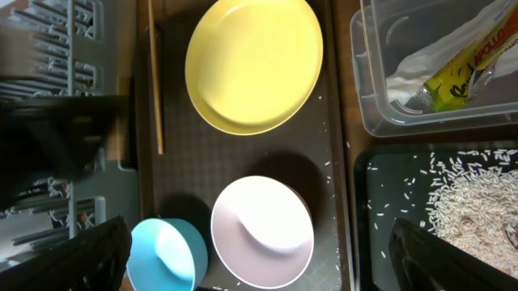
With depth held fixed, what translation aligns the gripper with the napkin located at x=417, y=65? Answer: right by 14.8 centimetres, up by 3.7 centimetres
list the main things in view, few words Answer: Yellow dish, pink bowl, blue cup, rack, clear bin, wrapper, scattered white grains
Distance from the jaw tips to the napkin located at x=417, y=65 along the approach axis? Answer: 18.1 centimetres
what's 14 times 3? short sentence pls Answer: 14 times 3 is 42.
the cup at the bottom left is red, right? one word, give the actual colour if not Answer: Blue
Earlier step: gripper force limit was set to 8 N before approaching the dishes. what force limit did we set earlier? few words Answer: 8 N
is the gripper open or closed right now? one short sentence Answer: The gripper is open.
